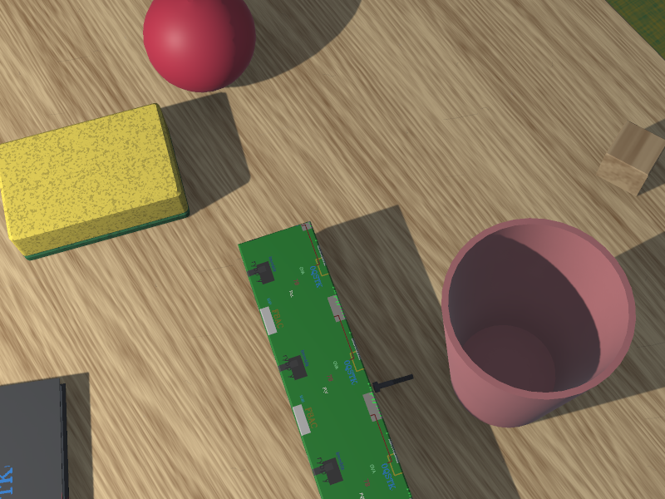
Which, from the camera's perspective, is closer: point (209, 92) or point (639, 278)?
point (639, 278)

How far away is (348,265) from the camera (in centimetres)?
53.6

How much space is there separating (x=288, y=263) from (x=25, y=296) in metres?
0.157

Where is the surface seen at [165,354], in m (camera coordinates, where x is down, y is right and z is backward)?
(0.058, -0.092, -0.518)

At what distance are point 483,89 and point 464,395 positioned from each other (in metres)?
0.205

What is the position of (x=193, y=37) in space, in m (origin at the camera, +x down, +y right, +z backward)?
(-0.119, -0.078, -0.530)

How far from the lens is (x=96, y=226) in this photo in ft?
1.736

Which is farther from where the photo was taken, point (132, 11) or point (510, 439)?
point (132, 11)

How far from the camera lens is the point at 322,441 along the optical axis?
0.459 meters

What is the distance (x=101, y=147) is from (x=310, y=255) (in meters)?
0.140

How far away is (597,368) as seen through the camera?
1.388 feet

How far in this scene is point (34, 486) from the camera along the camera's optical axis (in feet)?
1.576

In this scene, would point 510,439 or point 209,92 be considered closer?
point 510,439

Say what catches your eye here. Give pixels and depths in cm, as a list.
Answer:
- bolt (391, 382): 50.3 cm
- block (631, 157): 52.8 cm
- cup (533, 319): 50.0 cm
- ball (199, 41): 53.1 cm

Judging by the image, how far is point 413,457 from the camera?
1.613ft

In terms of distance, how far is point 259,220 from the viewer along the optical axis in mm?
549

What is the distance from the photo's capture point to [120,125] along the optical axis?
1.779ft

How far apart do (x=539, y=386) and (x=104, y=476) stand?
234 millimetres
